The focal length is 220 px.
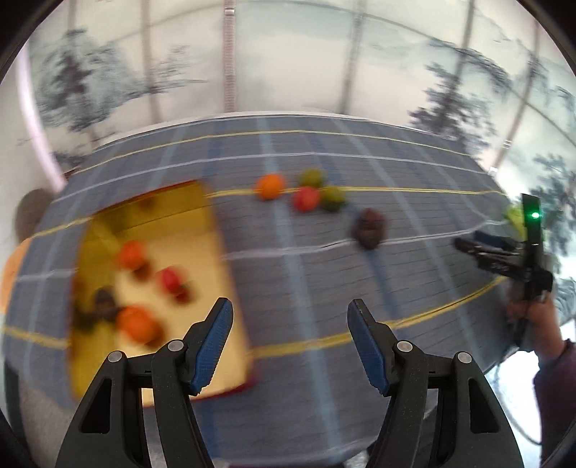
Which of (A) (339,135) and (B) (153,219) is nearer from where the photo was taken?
(B) (153,219)

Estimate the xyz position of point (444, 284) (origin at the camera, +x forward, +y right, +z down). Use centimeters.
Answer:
(24.3, 21.1, 5.5)

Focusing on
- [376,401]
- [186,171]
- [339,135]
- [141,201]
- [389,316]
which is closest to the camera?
[376,401]

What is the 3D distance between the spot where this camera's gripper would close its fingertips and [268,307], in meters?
0.092

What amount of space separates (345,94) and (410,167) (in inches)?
24.59

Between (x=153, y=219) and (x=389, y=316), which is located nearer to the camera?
(x=389, y=316)

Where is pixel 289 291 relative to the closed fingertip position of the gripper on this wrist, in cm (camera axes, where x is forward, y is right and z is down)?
(9.8, 0.1, 1.5)

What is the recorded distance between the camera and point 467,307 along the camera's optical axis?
22.1 centimetres

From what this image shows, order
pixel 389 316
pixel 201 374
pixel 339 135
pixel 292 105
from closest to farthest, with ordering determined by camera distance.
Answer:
pixel 201 374
pixel 389 316
pixel 339 135
pixel 292 105

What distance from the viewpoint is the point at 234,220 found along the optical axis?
285 millimetres

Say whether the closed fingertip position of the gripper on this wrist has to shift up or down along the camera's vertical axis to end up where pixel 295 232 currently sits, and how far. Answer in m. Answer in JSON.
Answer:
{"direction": "up", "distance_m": 0.049}

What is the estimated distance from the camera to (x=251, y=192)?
32.1cm

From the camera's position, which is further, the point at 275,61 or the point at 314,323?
the point at 275,61

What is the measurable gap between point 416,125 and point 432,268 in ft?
3.082

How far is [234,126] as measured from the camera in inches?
18.86

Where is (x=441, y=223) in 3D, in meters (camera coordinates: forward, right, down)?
(0.317, 0.264, -0.035)

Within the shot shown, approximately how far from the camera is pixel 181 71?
692 mm

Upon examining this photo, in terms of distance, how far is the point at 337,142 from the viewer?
45.0 cm

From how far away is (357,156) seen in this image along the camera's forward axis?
419 millimetres

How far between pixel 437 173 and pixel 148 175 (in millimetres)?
630

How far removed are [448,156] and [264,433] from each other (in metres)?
0.783

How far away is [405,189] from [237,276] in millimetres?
331

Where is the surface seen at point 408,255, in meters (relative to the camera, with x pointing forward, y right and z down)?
(0.269, 0.161, 0.016)

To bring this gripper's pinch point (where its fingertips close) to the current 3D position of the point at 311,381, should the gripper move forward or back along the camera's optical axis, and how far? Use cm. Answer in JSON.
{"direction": "forward", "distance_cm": 4.2}

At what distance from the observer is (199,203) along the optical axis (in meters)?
0.282

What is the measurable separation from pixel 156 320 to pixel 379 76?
109.0 cm

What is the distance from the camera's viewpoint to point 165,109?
2.834ft
